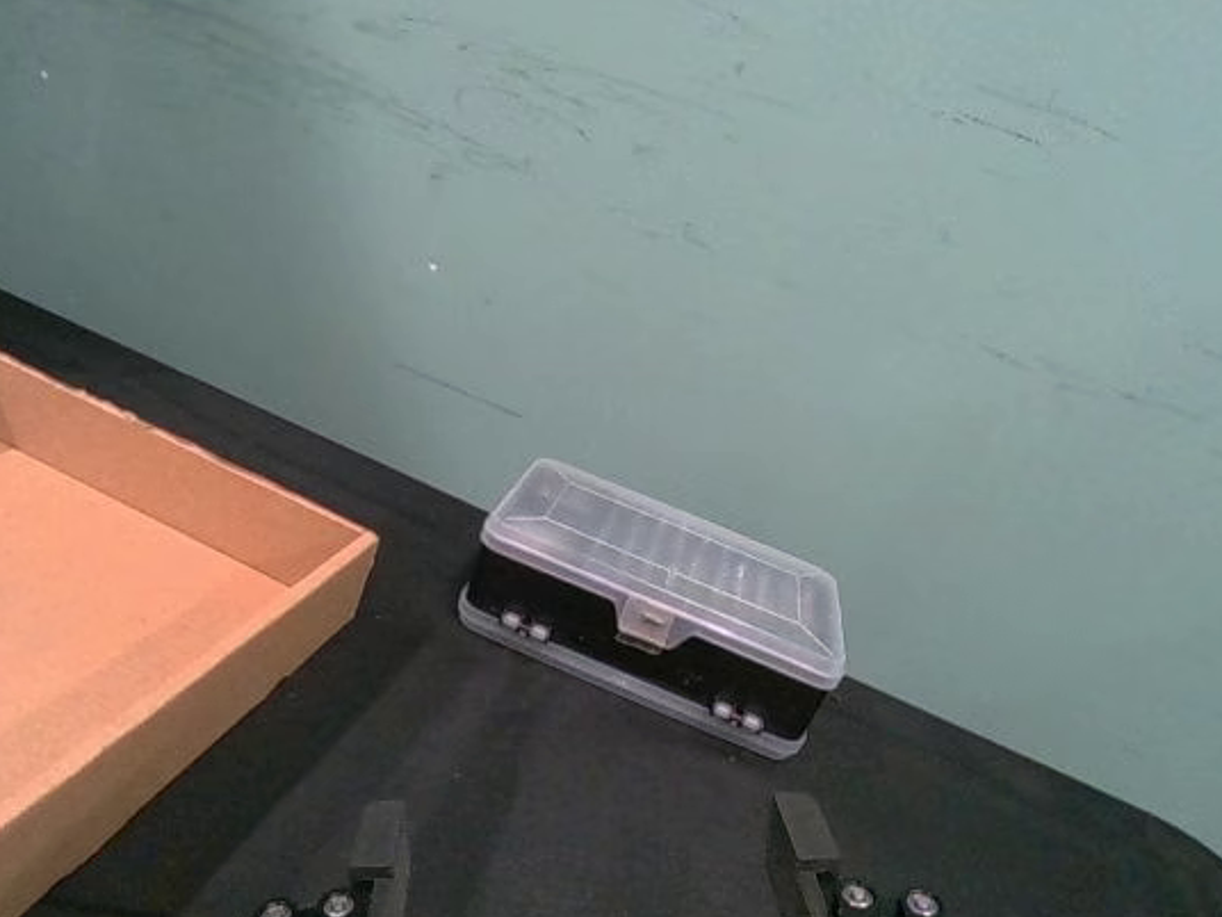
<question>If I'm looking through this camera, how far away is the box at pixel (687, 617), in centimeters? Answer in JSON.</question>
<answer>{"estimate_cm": 35}</answer>
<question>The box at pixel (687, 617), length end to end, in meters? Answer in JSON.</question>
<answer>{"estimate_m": 0.15}</answer>
